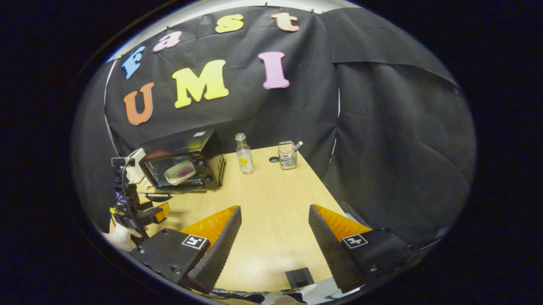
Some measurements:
Q: Please tell me the depth of point (175,231) as seen from the camera. Use millimetres. Digits only.
A: 66
Q: Estimate the true distance between point (257,195) and point (175,231). Use millimetres. Digits only.
A: 398
Q: How much farther than point (213,224) is point (323,195) from the camera, in millimetres? Digits only.
A: 324
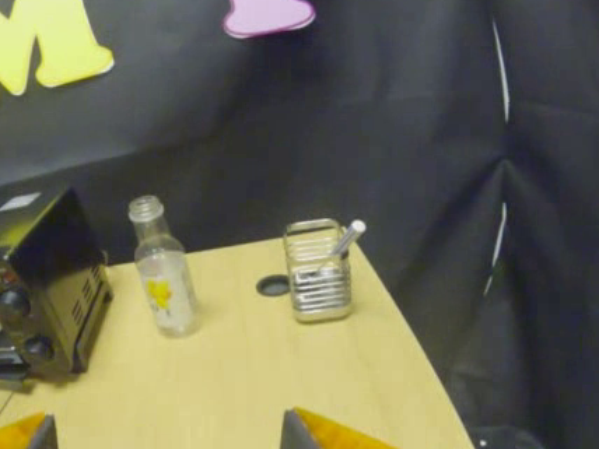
Q: Please tell me the depth of point (77,293) as seen from the camera. Use millimetres. Digits only.
A: 493
Q: Estimate the true distance between point (77,293) and point (442,308). Use millimetres. Digits only.
A: 774
